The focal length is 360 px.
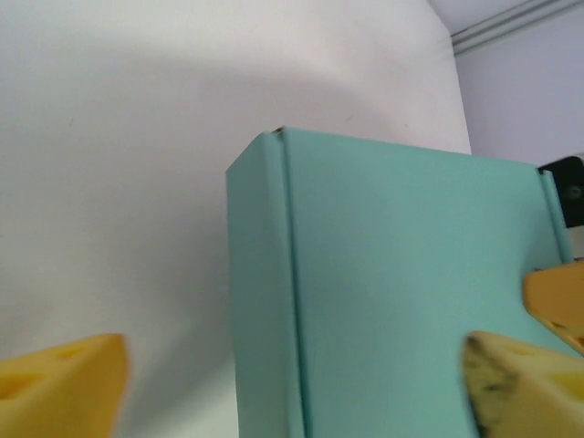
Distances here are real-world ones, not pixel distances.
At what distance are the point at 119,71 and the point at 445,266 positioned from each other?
0.143m

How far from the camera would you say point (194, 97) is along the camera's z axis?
16.2 cm

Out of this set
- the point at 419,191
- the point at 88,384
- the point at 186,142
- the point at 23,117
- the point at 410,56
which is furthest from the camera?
the point at 410,56

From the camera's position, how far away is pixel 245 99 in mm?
188

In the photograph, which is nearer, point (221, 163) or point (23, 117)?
point (23, 117)

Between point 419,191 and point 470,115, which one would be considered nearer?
point 419,191

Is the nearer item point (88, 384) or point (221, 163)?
point (88, 384)

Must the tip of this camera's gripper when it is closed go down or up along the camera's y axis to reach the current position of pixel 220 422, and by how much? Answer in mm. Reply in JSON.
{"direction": "down", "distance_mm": 49}

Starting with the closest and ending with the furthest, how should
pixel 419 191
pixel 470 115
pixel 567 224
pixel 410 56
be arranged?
1. pixel 419 191
2. pixel 567 224
3. pixel 410 56
4. pixel 470 115

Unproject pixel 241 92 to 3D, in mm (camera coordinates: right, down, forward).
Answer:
(-25, -66, 187)

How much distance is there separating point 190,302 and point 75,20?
0.111 metres

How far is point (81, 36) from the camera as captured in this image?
12.6 cm

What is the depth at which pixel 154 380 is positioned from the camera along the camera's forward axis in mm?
127

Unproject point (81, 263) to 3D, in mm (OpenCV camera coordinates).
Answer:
(-67, 14, 114)

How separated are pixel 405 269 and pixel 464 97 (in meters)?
0.668

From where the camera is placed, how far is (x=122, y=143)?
132 millimetres

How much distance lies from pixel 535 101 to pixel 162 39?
26.12 inches

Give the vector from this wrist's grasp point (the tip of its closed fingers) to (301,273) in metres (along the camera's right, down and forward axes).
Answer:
(0.002, -0.020, 0.006)

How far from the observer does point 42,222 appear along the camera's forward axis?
108mm

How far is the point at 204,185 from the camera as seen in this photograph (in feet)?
0.521

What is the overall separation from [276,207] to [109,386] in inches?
2.44

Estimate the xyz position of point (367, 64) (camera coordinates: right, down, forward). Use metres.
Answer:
(0.072, -0.141, 0.326)

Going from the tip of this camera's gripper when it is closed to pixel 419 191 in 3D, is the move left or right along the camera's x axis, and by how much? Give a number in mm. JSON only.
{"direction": "right", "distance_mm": 46}

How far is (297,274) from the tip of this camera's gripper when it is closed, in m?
0.020

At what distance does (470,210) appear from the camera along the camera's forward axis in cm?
14.7

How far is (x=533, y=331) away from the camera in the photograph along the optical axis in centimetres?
14.9

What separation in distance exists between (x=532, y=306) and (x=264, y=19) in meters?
0.206
